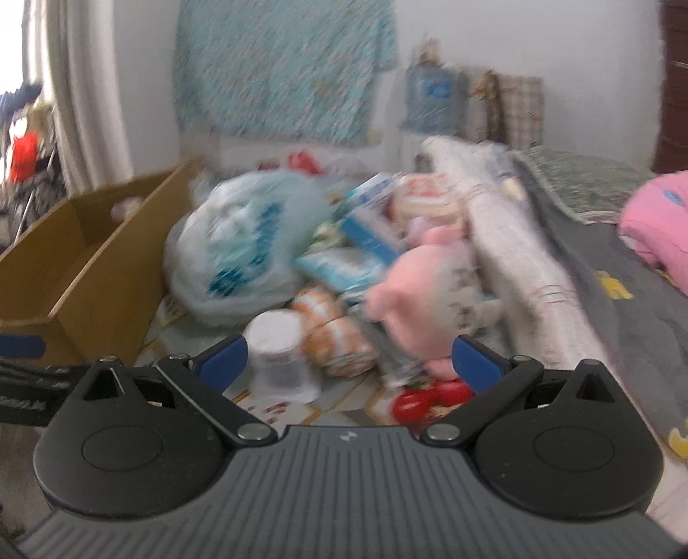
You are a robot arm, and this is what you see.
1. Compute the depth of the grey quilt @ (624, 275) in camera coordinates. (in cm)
~32.8 cm
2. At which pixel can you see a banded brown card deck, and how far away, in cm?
Not in frame
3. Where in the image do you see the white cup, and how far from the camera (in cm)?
(280, 353), 23.1 cm
